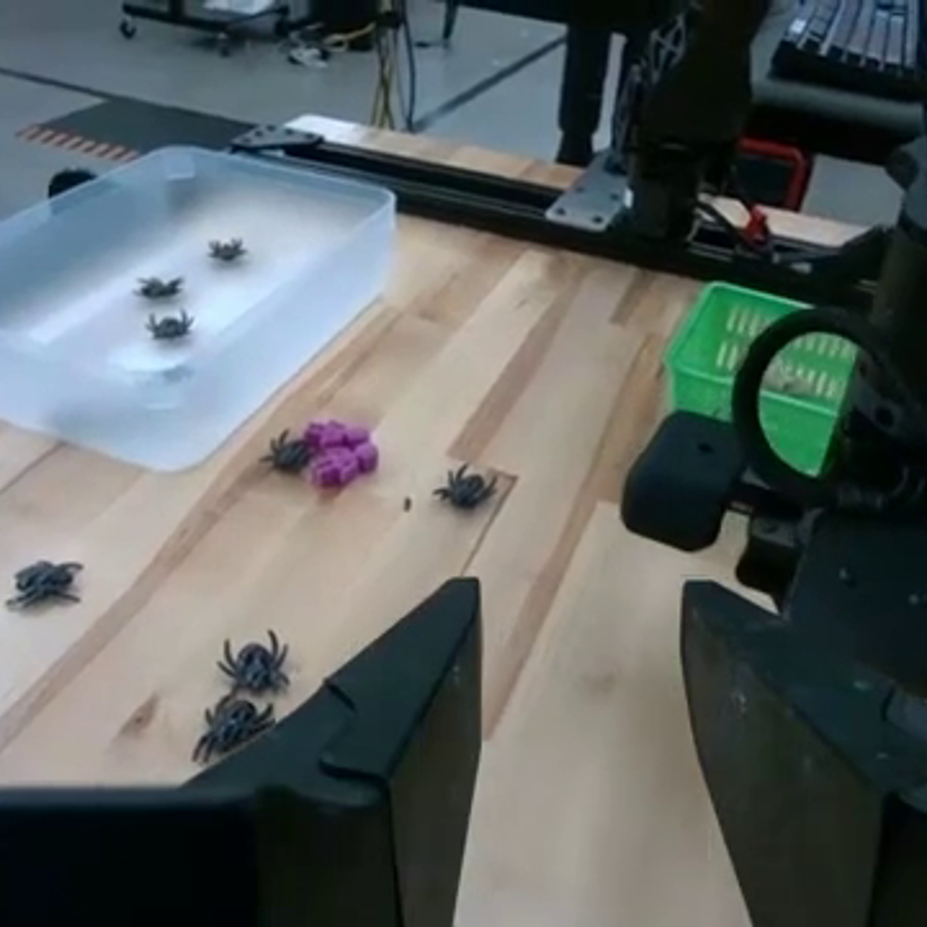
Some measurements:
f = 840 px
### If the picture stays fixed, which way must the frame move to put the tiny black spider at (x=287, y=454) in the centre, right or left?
left

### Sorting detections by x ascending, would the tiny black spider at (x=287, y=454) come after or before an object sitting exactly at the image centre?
before

